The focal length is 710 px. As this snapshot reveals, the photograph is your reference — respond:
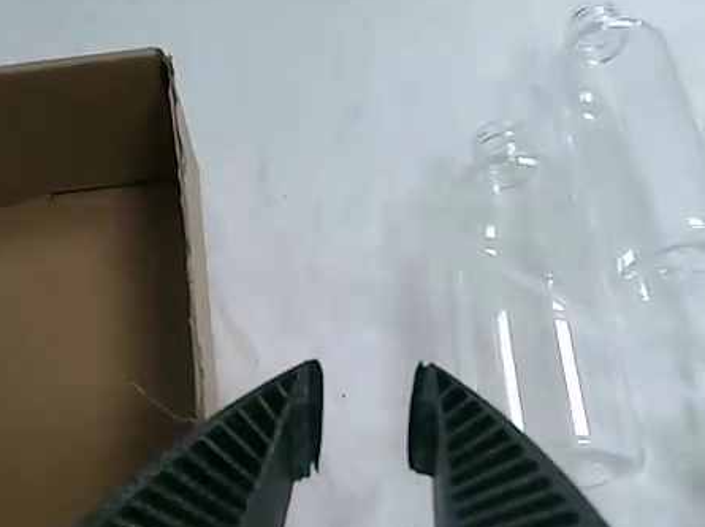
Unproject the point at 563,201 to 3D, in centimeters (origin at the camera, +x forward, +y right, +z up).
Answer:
(26.7, 7.9, 2.3)

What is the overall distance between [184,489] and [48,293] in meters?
0.165

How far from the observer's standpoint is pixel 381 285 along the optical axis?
0.245 metres

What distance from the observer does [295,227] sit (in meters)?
0.260

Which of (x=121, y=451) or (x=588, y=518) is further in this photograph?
(x=121, y=451)

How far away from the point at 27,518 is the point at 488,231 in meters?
0.174

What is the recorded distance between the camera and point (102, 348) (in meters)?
0.229

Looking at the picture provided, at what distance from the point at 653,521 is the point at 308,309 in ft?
0.401

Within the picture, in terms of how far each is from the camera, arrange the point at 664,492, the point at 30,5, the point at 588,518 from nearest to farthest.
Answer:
the point at 588,518 < the point at 664,492 < the point at 30,5

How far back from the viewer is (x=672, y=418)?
0.214 meters

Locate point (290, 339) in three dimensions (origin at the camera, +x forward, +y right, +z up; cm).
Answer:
(23.1, -2.0, -2.5)

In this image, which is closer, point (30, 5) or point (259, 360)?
point (259, 360)

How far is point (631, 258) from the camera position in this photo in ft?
0.823

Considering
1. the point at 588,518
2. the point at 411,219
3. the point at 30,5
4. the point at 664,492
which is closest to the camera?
the point at 588,518

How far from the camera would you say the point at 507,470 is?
102mm

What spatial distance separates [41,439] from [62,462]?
0.011 m

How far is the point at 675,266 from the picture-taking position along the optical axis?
249mm

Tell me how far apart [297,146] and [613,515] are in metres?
0.175

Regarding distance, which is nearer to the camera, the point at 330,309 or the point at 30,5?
the point at 330,309

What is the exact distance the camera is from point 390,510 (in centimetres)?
19.8

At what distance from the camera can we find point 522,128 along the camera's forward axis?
0.291m

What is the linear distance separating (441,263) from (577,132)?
0.088 m

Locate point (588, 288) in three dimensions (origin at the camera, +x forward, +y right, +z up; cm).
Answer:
(24.3, 8.1, -0.9)
